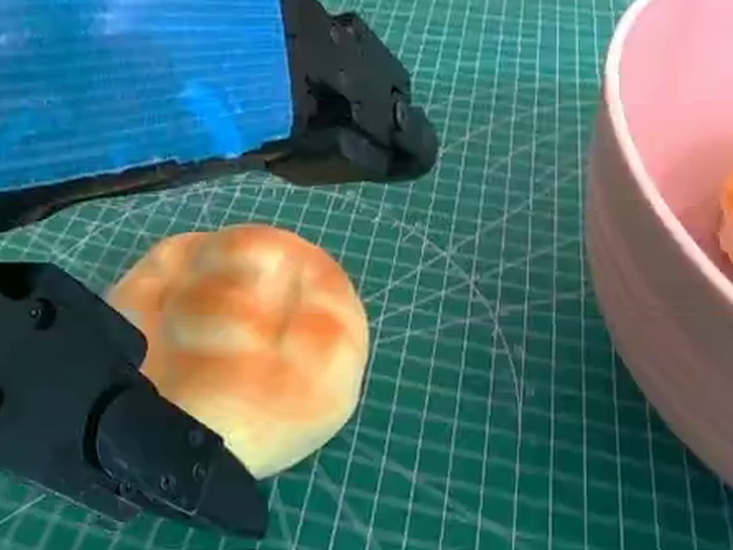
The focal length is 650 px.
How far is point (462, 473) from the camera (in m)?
0.187
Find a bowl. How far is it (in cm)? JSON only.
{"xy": [695, 326], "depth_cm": 11.8}
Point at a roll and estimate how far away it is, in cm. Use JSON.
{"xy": [251, 340], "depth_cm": 16.7}
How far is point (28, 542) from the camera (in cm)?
17.6
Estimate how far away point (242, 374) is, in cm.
16.3
